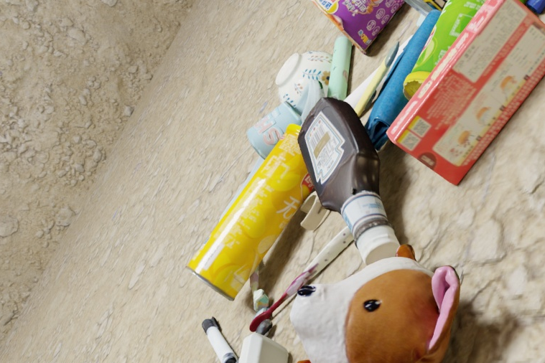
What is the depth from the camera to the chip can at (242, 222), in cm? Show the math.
Opposite edges: (300, 126), (195, 274)
Physical size parallel to the image plane ≈ 21.5 cm
Apparent size = √((300 − 195)² + (274 − 126)²) = 181 px
Focal length ≈ 660 px
Depth = focal length × physical size ÷ apparent size = 660 × 21.5 ÷ 181 = 78.4 cm
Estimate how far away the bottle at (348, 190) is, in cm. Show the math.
Opposite edges: (319, 100), (378, 260)
Physical size parallel to the image plane ≈ 16.7 cm
Apparent size = √((378 − 319)² + (260 − 100)²) = 171 px
Depth = focal length × physical size ÷ apparent size = 660 × 16.7 ÷ 171 = 64.5 cm
